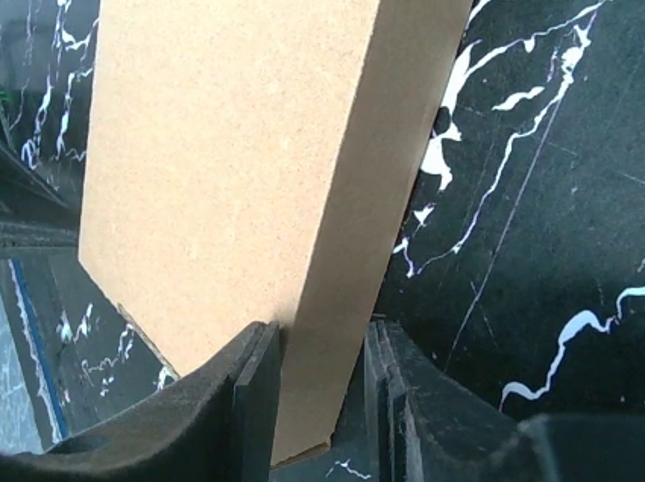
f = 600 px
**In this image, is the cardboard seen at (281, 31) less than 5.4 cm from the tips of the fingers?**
no

